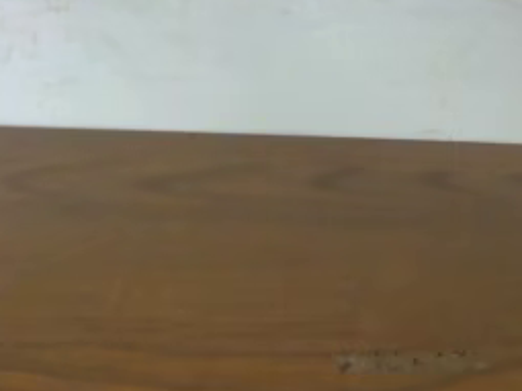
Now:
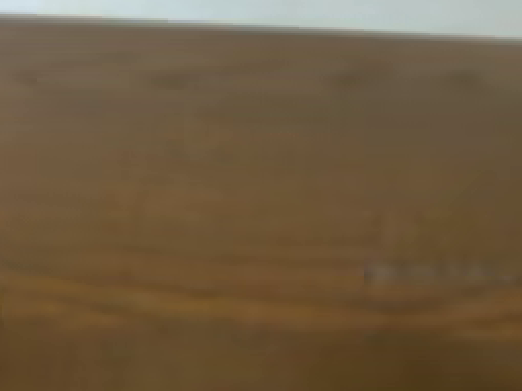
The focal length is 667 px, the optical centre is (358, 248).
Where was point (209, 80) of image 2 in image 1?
[193, 182]
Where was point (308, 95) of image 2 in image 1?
[287, 195]
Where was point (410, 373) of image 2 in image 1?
out of view
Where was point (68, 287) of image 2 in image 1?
[51, 384]
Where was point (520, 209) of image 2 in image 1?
[492, 299]
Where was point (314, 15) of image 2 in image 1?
[292, 120]
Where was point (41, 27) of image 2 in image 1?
[32, 135]
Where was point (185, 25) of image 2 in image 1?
[170, 131]
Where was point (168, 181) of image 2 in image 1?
[152, 278]
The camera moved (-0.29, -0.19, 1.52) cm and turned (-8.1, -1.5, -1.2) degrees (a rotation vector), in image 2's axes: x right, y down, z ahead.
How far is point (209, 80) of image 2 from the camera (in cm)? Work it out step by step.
Same point in image 1: (193, 182)
Lens distortion: small
Corrected for the turn = (193, 182) rotated by (8.1, 1.5, 1.2) degrees = (210, 82)
Parallax in y = 82 - 80 = 2 px, too small to triangulate
Depth ~ 49.8 cm
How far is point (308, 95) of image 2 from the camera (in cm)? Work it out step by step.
Same point in image 1: (287, 195)
Lens distortion: small
Corrected for the turn = (287, 195) rotated by (8.1, 1.5, 1.2) degrees = (305, 97)
Parallax in x = 305 - 308 = -3 px, too small to triangulate
Depth ~ 48.9 cm
